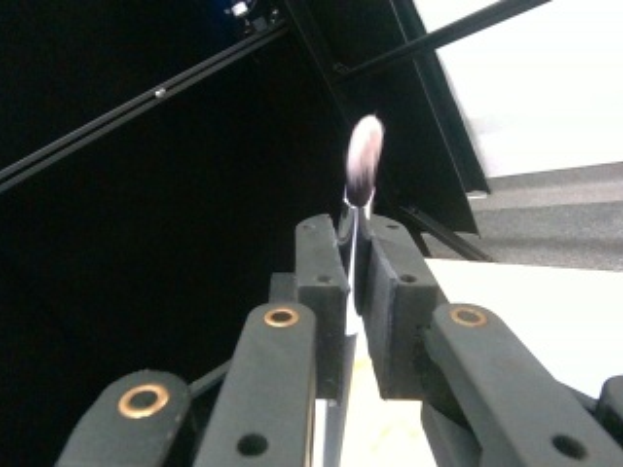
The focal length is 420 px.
the thin makeup brush at (363, 162) depth estimate: 4 in.
the point at (34, 236) depth estimate: 39 in.
the point at (380, 78) depth estimate: 52 in.
the point at (90, 253) depth estimate: 42 in.
the point at (520, 290) depth estimate: 17 in.
